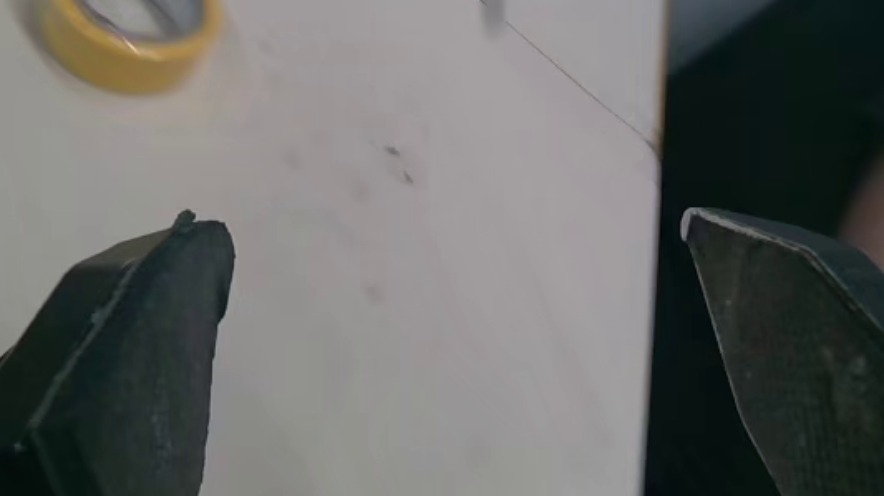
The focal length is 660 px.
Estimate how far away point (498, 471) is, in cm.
21.0
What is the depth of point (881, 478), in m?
0.061
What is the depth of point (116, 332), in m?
0.062
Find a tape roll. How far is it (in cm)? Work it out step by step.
Pixel: (131, 12)
Edges: (42, 6), (218, 6)
Size in the image = 218 - 42 = 176 px
True size: about 5.2 cm
Depth = focal length * true size / size in the image = 660 * 5.2 / 176 = 19.5 cm
